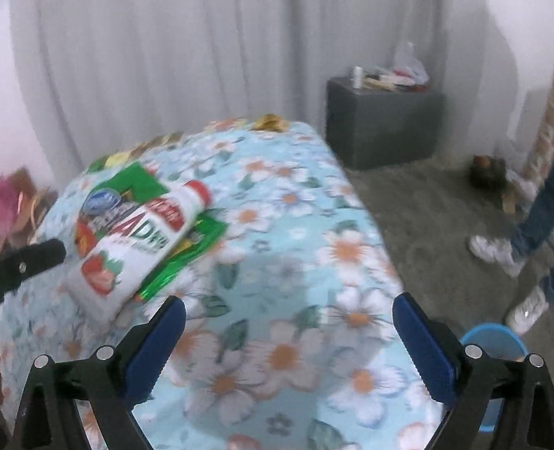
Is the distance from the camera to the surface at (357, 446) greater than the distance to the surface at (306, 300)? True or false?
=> false
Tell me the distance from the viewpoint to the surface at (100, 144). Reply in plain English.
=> Close to 96.4 cm.
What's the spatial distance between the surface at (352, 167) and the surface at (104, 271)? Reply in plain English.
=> 113.2 cm
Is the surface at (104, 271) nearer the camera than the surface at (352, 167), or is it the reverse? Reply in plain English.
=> The nearer one is the surface at (104, 271).
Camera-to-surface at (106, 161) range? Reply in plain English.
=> Maybe 44.4 cm.
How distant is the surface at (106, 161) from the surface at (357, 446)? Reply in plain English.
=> Close to 59.0 cm.
